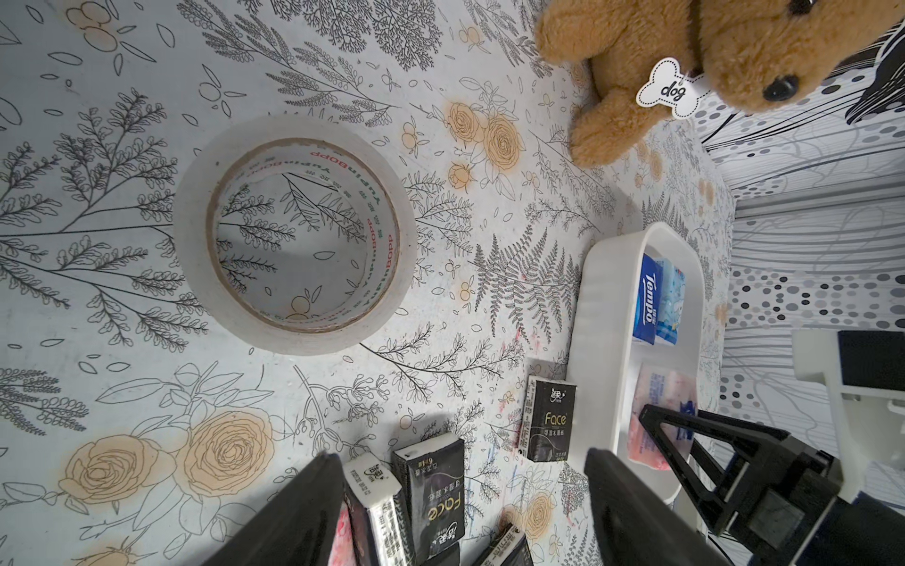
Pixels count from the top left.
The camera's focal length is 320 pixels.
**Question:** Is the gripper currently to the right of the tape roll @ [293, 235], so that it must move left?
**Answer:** Yes.

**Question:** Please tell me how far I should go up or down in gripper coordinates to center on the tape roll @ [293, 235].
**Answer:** Up by 0.032 m.

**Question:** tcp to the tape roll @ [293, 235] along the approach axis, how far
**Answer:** Approx. 0.106 m.

